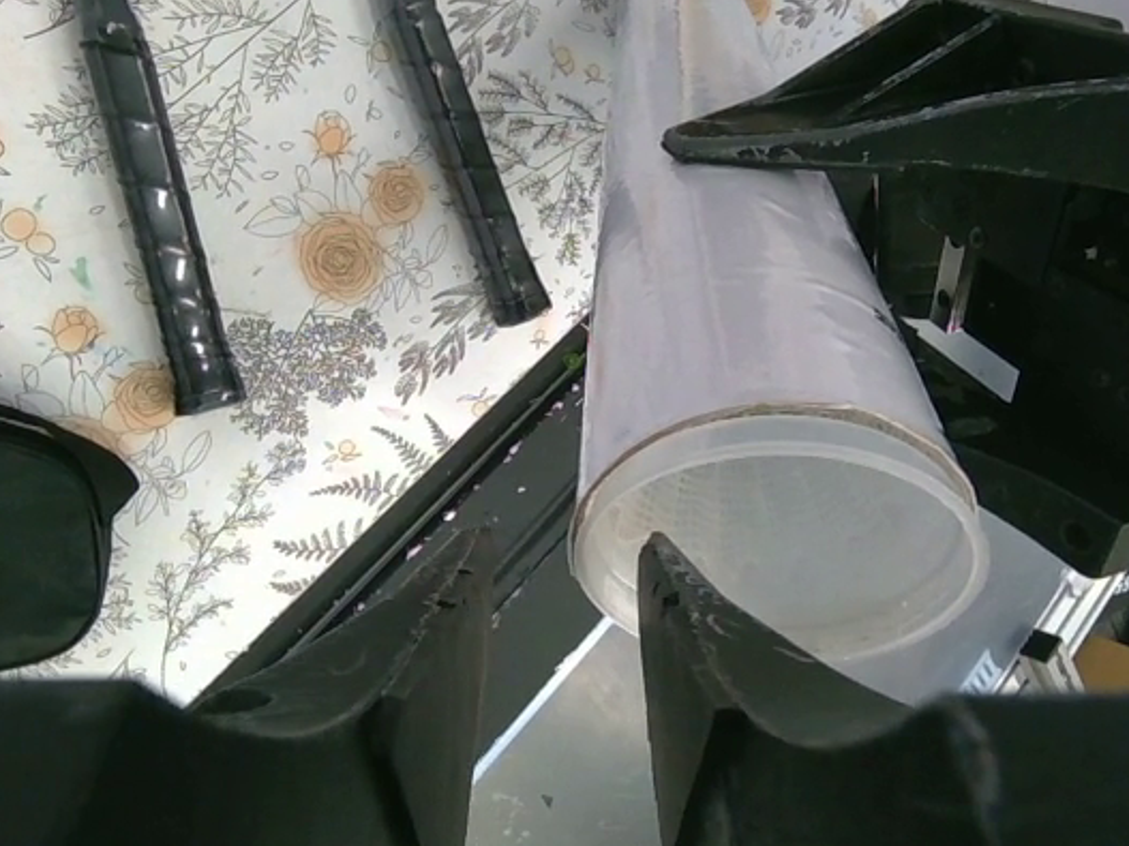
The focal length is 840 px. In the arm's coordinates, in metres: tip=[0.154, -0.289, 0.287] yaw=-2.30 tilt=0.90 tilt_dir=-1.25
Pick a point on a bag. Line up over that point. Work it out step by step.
Bag: at (1, 502)
Spot straight below the gripper: (562, 544)
Error right in the picture ≈ -0.096 m
Error up in the picture ≈ -0.031 m (as if seen from straight overhead; perspective puts the point's pixel above the landing spot)
Picture right, in the arm's axes = (cos(yaw), sin(yaw)) = (cos(-2.30), sin(-2.30)) = (-0.666, -0.746)
Picture up, in the arm's axes = (-sin(yaw), cos(yaw)) = (0.746, -0.666)
Move = error right · picture right + error up · picture up = -0.096 · (-0.666, -0.746) + (-0.031) · (0.746, -0.666) = (0.041, 0.092) m
New position = tip + move = (0.154, -0.289) + (0.041, 0.092) = (0.195, -0.197) m
Distance to move = √(0.041² + 0.092²) = 0.101 m
Already lined up (within 0.02 m)? 0.101 ≥ 0.02, so no
